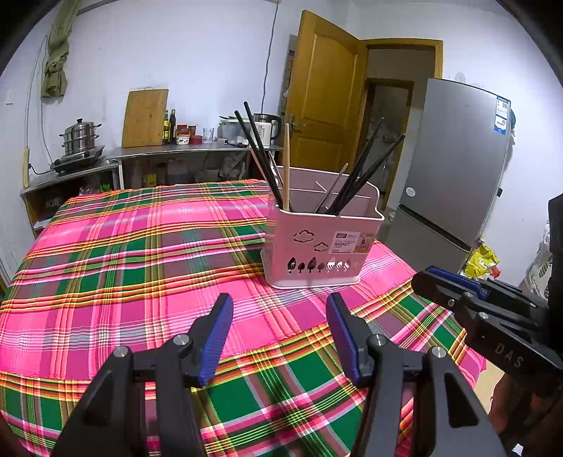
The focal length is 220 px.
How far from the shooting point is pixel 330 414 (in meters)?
0.141

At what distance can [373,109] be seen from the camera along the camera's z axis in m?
2.787

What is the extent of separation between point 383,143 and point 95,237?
4158 millimetres

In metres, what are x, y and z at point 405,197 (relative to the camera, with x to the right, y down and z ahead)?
(0.686, -0.236, 1.003)

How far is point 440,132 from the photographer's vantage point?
29.00 inches

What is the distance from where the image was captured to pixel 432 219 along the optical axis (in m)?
0.883

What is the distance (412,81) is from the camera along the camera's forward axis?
1.835m

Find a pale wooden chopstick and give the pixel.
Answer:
(286, 165)

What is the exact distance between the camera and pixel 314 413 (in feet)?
0.468

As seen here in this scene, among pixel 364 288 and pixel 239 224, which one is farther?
pixel 239 224

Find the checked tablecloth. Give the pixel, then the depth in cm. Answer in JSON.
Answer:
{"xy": [116, 266], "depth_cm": 25.6}

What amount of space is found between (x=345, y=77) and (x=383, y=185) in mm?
2599

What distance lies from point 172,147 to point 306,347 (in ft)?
4.610

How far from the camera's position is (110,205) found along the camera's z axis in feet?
1.411

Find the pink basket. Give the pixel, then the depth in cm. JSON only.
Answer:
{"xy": [316, 246], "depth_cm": 26.1}

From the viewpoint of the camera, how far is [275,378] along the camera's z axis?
0.567 feet

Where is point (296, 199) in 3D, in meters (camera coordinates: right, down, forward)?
(0.024, -0.053, 0.269)

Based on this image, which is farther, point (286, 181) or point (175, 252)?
point (175, 252)

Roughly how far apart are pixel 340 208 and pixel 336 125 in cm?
175.0
